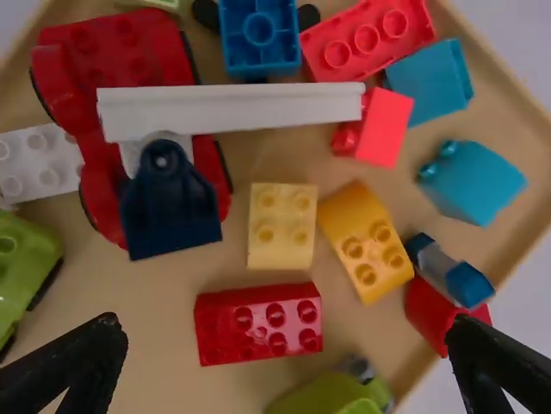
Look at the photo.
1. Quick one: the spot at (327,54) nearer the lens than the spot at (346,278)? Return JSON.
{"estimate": true}
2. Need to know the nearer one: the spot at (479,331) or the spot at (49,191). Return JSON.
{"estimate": "spot at (479,331)"}
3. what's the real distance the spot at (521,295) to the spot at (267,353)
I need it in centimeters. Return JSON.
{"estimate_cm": 16.5}
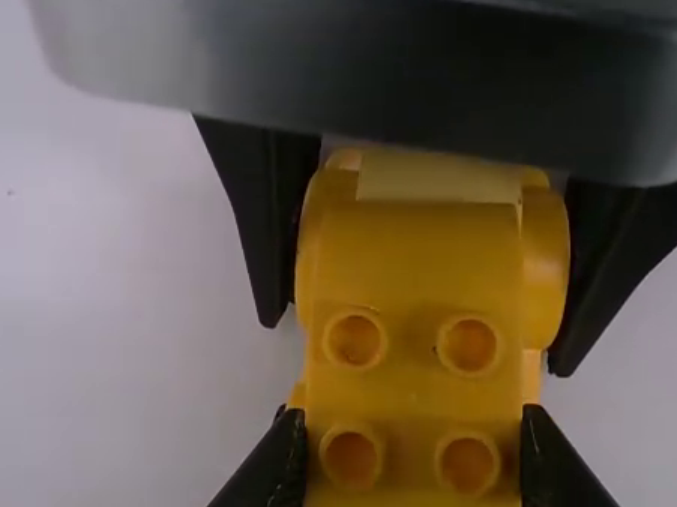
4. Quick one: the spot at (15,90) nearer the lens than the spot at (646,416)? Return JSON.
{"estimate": false}
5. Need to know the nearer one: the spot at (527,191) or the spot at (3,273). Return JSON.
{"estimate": "spot at (527,191)"}
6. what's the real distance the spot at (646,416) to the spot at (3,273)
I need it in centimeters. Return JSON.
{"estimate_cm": 16.3}
